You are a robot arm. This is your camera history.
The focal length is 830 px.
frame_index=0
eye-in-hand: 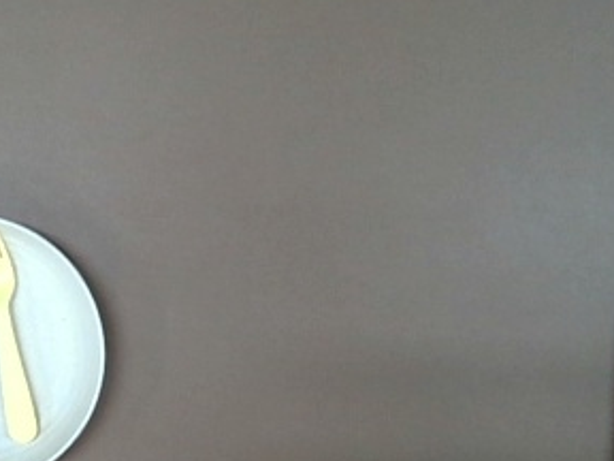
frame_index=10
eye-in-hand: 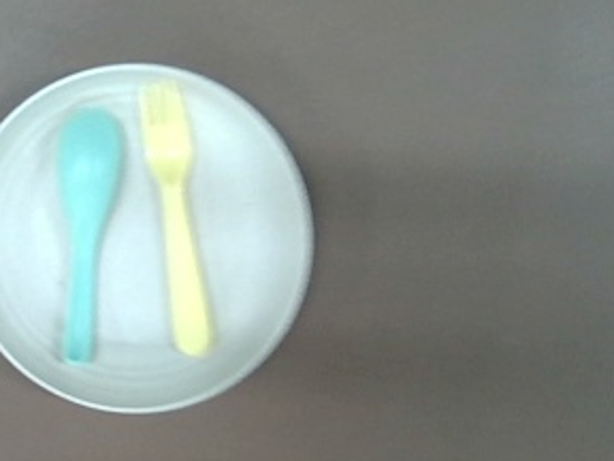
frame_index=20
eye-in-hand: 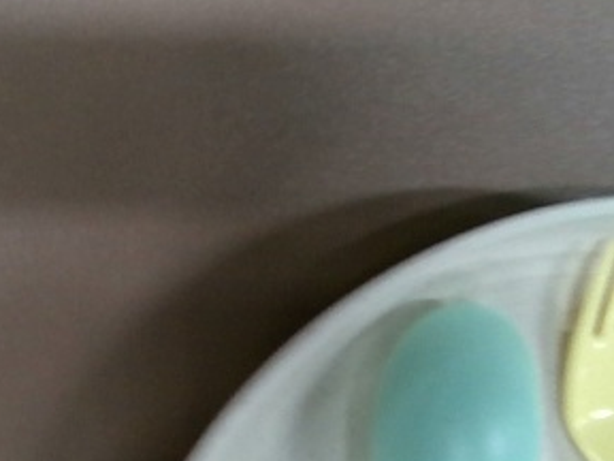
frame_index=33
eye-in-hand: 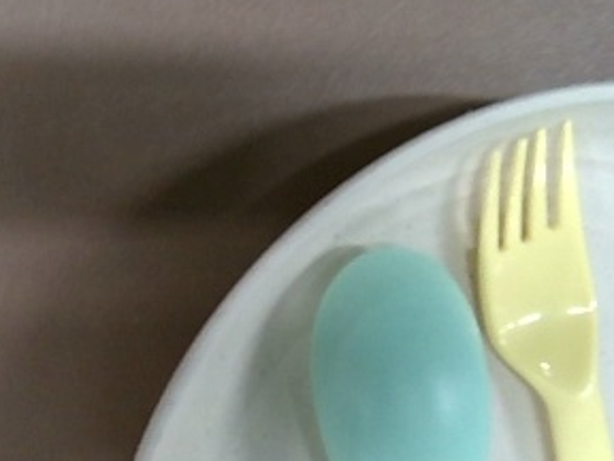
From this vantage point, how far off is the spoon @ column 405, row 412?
approximately 16.6 centimeters
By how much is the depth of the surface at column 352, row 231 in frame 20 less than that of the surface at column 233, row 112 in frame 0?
44.4 centimeters
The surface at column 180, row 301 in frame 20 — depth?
approximately 16.8 centimeters
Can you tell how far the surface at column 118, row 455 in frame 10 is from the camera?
approximately 50.2 centimeters
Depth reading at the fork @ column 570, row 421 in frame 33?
approximately 20.0 centimeters
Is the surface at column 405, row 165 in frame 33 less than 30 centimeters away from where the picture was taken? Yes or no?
yes
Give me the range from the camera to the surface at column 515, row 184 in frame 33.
approximately 18.6 centimeters
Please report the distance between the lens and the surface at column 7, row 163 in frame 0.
approximately 59.4 centimeters
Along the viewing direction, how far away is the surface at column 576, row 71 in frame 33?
approximately 19.6 centimeters
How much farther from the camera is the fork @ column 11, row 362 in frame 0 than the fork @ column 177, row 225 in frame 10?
9.5 centimeters
